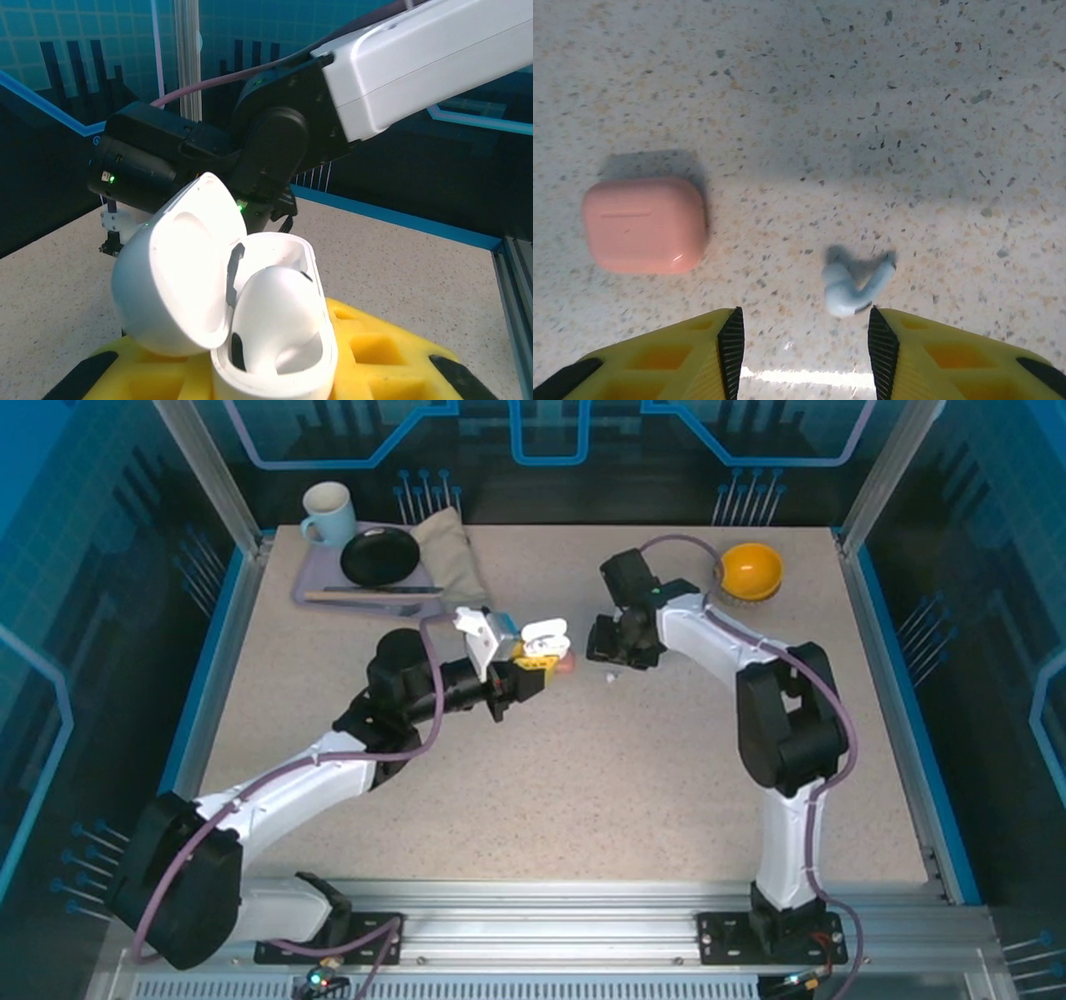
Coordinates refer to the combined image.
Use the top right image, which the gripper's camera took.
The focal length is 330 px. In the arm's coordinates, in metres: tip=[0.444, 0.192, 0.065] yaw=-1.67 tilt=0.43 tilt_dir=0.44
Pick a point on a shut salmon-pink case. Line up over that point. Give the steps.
Shut salmon-pink case: at (644, 225)
Going straight down, the gripper lands at: (831, 271)
Offset right in the image ≈ -0.078 m
Offset up in the image ≈ 0.021 m
Image right, in the arm's axes = (cos(yaw), sin(yaw)) = (cos(-1.67), sin(-1.67)) = (-0.099, -0.995)
Image up, in the arm's axes = (-sin(yaw), cos(yaw)) = (0.995, -0.099)
Move = offset right × image right + offset up × image up = -0.078 × (-0.099, -0.995) + 0.021 × (0.995, -0.099) = (0.029, 0.076) m
New position = tip + move = (0.444, 0.192) + (0.029, 0.076) = (0.473, 0.268) m
Length of the move = √(0.029² + 0.076²) = 0.081 m
Lined up before the move (within 0.02 m)? 0.081 ≥ 0.02, so no
